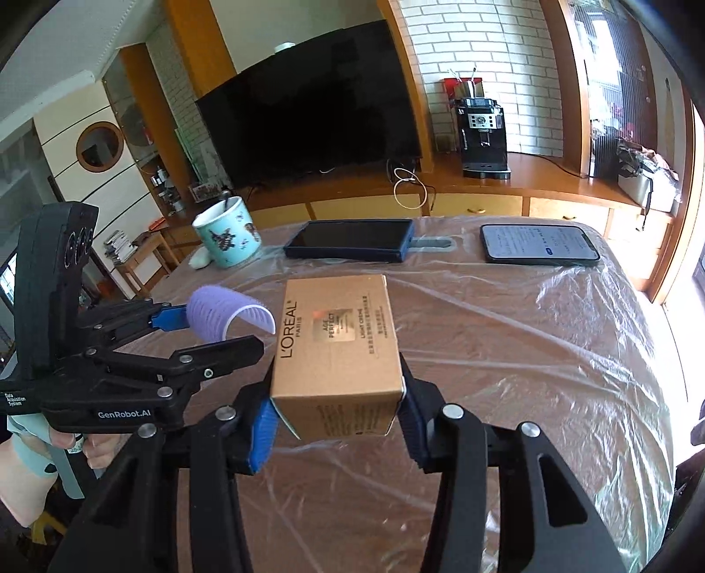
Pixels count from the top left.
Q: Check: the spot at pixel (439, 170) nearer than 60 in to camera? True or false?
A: true
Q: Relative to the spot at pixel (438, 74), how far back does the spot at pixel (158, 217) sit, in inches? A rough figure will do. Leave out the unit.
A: 52
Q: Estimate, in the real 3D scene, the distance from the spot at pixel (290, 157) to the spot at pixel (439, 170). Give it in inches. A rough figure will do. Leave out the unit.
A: 32
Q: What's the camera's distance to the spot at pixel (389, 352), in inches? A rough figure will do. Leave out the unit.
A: 4
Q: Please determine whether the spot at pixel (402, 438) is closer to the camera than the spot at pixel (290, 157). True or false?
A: true
